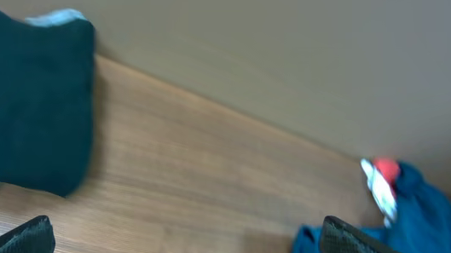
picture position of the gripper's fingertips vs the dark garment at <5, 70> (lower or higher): Lower.
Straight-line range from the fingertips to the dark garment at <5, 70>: 33.6 centimetres.
